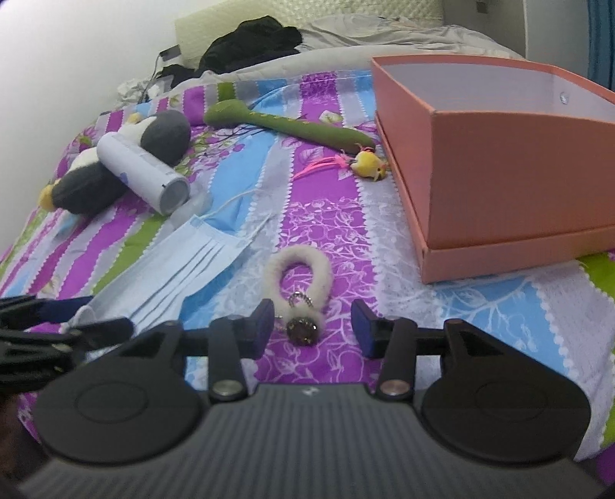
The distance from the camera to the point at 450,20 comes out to 1.375 m.
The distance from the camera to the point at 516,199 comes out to 0.139 m.
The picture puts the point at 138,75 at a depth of 1.644 m.
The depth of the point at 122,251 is 0.299 m.
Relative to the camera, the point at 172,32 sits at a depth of 1.486 m.
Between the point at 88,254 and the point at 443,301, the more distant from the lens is the point at 88,254.
